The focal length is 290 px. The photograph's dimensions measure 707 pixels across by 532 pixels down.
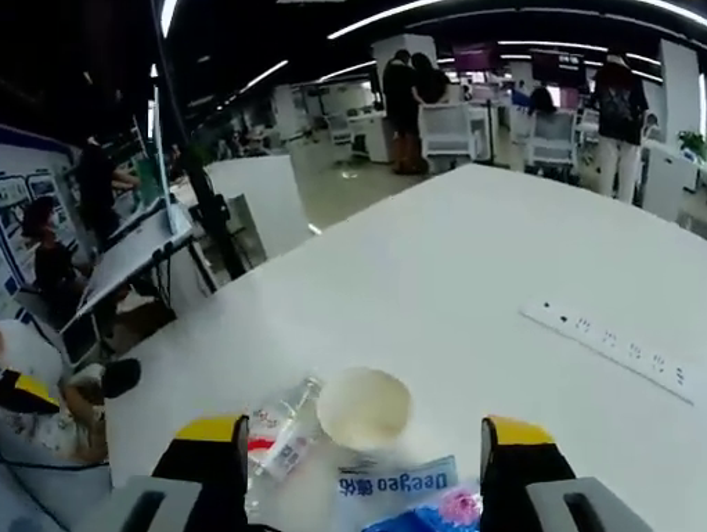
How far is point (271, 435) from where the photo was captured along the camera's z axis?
209mm

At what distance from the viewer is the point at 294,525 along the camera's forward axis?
0.573 ft

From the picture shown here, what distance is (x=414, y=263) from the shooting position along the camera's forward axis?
47.9cm

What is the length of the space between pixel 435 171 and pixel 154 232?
301.2 centimetres

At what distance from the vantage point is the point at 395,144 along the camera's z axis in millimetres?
3492

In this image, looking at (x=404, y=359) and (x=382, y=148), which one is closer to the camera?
(x=404, y=359)

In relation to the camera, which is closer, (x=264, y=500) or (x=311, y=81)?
(x=264, y=500)

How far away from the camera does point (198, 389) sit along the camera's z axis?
33.1cm

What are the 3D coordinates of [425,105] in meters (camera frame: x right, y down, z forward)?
(0.667, -1.541, 2.433)

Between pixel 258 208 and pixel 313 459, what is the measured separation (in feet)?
6.384

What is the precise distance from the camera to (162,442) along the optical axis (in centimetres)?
26.1

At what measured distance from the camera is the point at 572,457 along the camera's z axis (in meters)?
0.165

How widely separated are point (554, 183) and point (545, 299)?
571mm

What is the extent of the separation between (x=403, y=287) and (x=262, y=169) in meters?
1.799

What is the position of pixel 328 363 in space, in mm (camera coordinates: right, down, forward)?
(-30, 117, 336)

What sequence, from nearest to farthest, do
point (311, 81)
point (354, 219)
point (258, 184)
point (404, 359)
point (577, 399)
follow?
point (577, 399) → point (404, 359) → point (354, 219) → point (258, 184) → point (311, 81)

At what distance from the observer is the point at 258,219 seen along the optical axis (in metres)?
1.999
